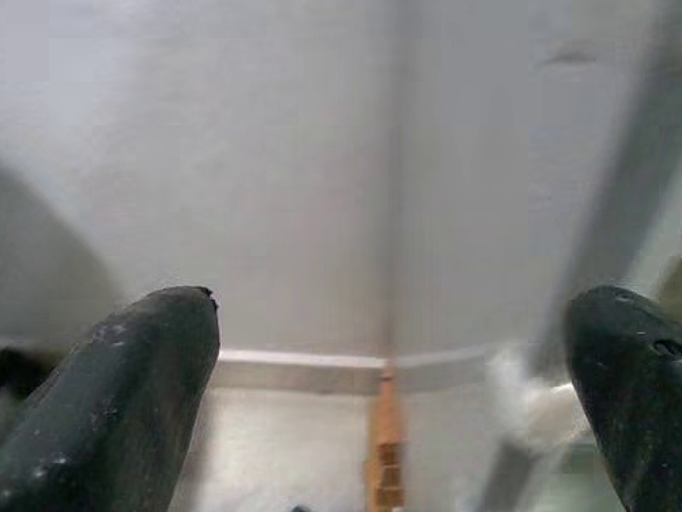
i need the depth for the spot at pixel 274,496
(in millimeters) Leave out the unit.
839
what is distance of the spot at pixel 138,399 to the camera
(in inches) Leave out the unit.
2.6
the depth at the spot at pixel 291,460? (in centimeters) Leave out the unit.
87.6
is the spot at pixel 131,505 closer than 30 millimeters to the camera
nope
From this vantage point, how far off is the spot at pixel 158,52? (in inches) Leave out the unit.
23.7
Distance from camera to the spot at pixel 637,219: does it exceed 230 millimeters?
nope
